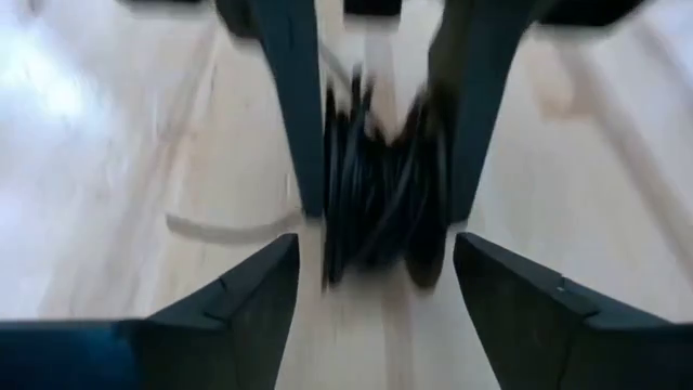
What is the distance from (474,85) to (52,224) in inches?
7.02

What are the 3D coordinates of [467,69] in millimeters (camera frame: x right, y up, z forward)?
(33, 33, 93)

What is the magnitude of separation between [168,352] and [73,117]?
19.8cm

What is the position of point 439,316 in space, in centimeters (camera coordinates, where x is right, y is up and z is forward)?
(3.4, -4.5, 12.8)

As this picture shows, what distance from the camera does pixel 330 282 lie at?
0.133m

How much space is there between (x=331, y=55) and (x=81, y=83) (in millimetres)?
143

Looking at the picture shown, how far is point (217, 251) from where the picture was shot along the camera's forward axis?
0.471ft

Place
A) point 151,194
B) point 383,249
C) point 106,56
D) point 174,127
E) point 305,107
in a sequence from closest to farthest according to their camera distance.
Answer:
point 305,107, point 383,249, point 151,194, point 174,127, point 106,56

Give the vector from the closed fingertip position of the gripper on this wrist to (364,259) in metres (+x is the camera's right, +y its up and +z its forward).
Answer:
(-0.004, -0.005, 0.014)

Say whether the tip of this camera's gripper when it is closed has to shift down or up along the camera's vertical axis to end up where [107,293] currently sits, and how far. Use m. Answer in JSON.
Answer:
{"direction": "down", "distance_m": 0.020}

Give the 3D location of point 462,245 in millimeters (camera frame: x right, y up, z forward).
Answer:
(34, -15, 102)

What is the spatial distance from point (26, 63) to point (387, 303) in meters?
0.250

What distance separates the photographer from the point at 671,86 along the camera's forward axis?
7.25 inches

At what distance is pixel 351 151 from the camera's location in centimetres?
11.8

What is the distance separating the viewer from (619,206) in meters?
0.149

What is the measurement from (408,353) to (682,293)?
0.349 feet

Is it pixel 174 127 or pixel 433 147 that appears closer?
pixel 433 147

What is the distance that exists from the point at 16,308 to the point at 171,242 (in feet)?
0.196

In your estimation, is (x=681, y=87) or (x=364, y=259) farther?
(x=681, y=87)

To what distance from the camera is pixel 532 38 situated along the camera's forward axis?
0.207 meters

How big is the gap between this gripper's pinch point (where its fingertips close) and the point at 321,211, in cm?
2.3

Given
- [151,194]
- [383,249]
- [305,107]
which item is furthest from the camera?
[151,194]

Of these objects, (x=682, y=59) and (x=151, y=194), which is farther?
(x=682, y=59)

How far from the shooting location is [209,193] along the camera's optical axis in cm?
15.8

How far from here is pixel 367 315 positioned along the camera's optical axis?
129mm

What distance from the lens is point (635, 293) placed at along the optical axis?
0.131 metres

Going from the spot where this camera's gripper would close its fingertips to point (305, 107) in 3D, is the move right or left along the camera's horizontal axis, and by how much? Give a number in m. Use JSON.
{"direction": "left", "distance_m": 0.022}
